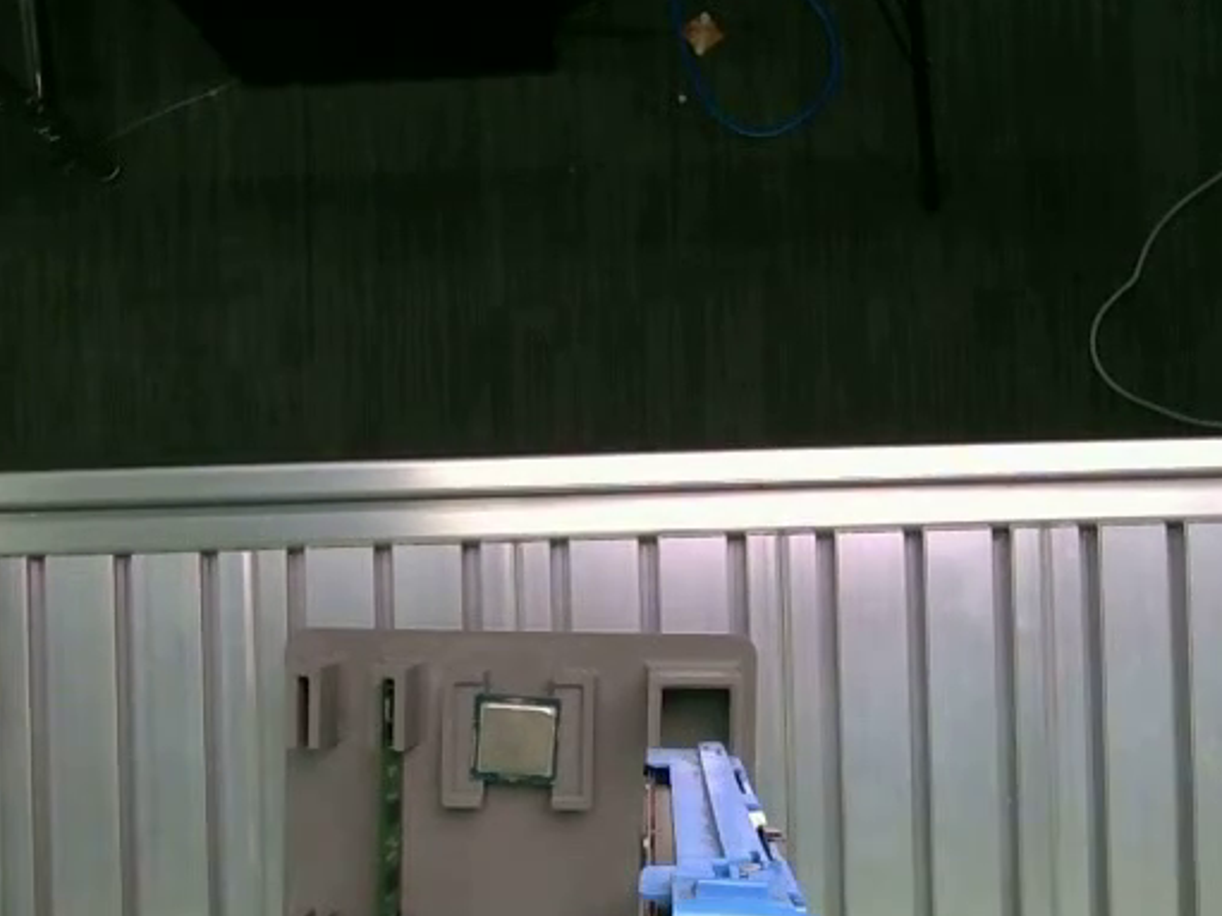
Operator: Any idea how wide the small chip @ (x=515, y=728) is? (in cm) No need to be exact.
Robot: ~3 cm
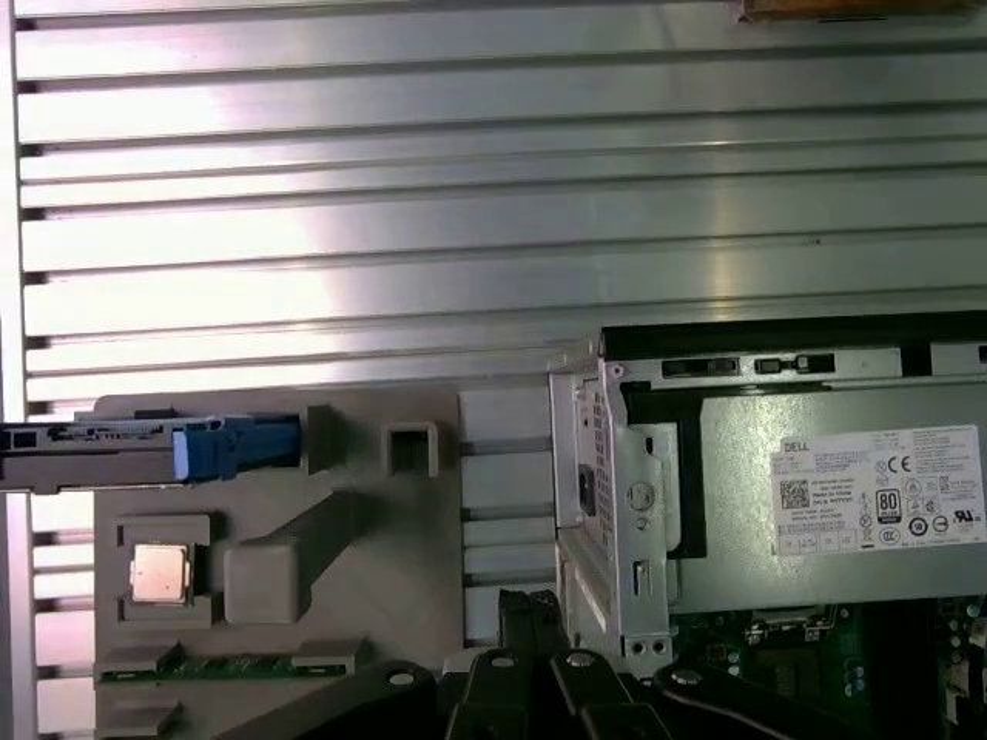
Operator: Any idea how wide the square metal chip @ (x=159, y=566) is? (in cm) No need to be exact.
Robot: ~3 cm
